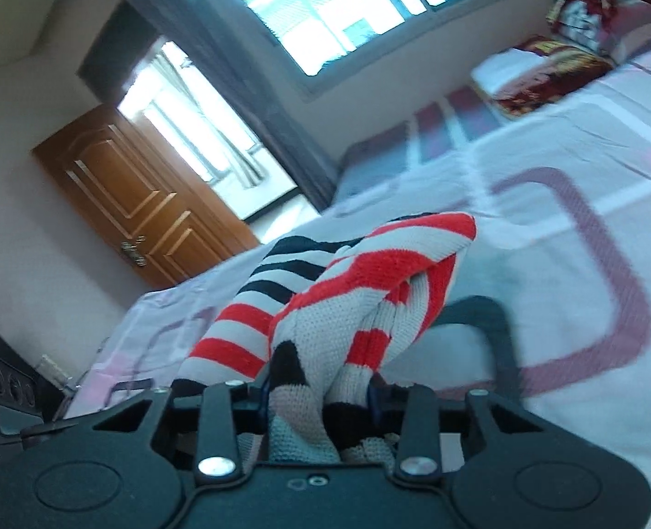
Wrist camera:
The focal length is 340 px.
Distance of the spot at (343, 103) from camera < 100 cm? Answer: no
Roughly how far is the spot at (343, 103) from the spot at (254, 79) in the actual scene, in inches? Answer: 20.2 in
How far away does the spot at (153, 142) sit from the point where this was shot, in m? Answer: 2.200 m
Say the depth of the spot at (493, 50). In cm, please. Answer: 140.2 cm
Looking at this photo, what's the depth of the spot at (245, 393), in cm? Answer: 9.8 cm
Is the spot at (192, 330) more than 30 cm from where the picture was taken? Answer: yes
